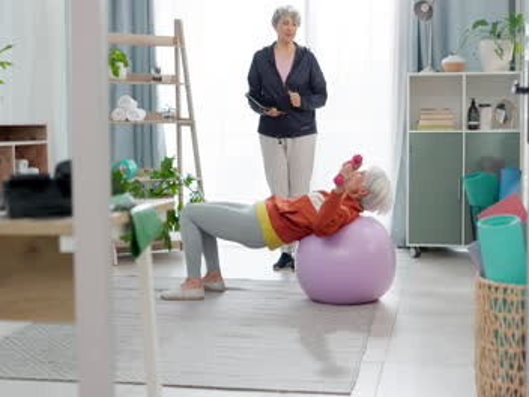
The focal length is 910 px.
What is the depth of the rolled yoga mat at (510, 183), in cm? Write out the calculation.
Endpoints: (503, 168), (503, 198)
Physical span ≈ 16.8 cm
Apparent span = 198 − 168 = 30 px
Depth = focal length × physical span / apparent span = 910 × 16.8 / 30 = 509.6 cm
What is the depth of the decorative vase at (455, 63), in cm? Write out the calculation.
Endpoints: (440, 63), (466, 63)
Physical span ≈ 16.4 cm
Apparent span = 466 − 440 = 26 px
Depth = focal length × physical span / apparent span = 910 × 16.4 / 26 = 574.0 cm
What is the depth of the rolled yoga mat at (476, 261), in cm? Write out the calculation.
Endpoints: (474, 241), (483, 277)
Physical span ≈ 11.3 cm
Apparent span = √((483 − 474)² + (277 − 241)²) = 37 px
Depth = focal length × physical span / apparent span = 910 × 11.3 / 37 = 277.9 cm
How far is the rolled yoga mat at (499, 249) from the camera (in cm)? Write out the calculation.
Endpoints: (503, 214), (503, 283)
Physical span ≈ 19.3 cm
Apparent span = 283 − 214 = 69 px
Depth = focal length × physical span / apparent span = 910 × 19.3 / 69 = 254.5 cm
